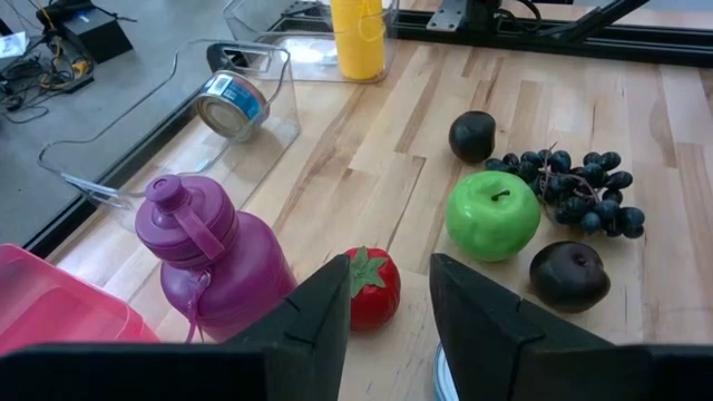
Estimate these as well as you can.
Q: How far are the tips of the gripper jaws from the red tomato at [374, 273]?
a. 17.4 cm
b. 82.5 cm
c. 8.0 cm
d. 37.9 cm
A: a
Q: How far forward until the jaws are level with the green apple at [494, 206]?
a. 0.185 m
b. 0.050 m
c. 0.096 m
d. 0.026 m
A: a
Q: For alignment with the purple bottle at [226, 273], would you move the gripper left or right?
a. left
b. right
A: a
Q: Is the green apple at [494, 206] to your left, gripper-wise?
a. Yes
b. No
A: b
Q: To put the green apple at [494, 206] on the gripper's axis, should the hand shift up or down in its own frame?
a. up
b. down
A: b
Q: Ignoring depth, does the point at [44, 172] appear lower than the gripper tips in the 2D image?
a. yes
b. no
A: b
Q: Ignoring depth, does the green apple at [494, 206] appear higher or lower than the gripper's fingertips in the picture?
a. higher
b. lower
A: a
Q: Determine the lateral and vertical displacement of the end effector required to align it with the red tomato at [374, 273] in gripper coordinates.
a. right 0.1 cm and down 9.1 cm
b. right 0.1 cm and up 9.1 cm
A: a
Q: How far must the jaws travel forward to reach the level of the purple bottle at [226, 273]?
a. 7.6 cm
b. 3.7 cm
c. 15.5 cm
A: a
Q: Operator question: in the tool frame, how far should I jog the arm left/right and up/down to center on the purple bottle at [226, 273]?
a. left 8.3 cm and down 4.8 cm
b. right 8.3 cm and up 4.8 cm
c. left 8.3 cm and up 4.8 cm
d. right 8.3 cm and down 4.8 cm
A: a
